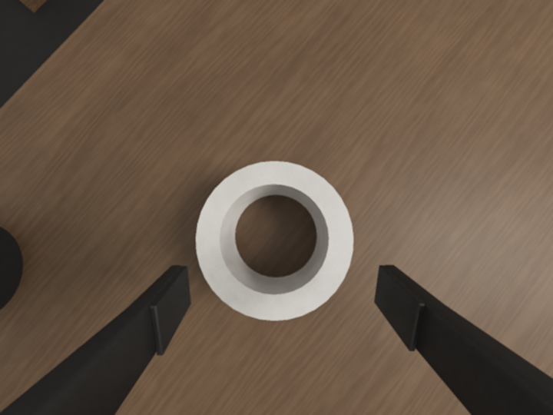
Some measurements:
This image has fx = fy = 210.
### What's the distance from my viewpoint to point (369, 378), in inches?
7 inches

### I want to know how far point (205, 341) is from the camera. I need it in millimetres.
182 millimetres

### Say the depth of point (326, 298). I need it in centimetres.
14 centimetres

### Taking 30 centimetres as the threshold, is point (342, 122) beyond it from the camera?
no

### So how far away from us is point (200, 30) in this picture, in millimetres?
212 millimetres

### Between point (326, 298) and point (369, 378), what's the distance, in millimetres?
105 millimetres

